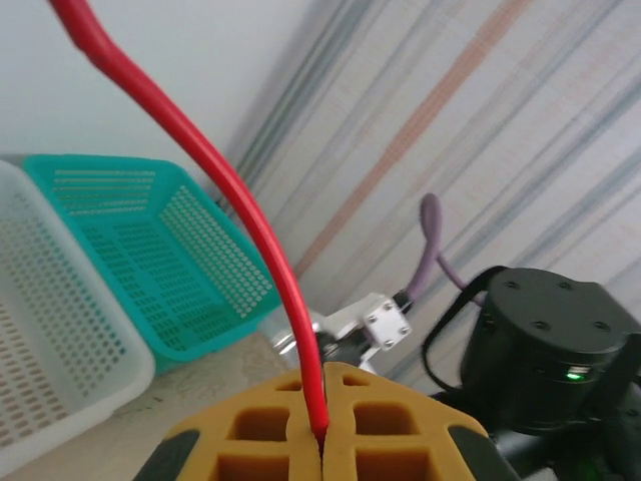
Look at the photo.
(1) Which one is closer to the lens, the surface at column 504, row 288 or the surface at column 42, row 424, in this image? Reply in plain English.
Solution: The nearer one is the surface at column 504, row 288.
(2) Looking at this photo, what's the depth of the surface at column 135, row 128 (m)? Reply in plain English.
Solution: About 0.687 metres from the camera.
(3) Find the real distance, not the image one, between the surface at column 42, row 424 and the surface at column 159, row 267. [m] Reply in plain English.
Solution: Roughly 0.290 metres.
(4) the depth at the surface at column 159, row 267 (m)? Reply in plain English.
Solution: It's about 0.637 metres away.
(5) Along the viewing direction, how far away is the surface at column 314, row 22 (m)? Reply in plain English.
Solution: Roughly 0.776 metres from the viewpoint.
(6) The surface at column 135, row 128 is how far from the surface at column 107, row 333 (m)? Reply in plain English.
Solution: approx 0.419 metres
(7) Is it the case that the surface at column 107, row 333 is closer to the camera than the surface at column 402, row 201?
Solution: yes
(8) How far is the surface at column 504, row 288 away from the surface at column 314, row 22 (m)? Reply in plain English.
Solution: About 0.747 metres.
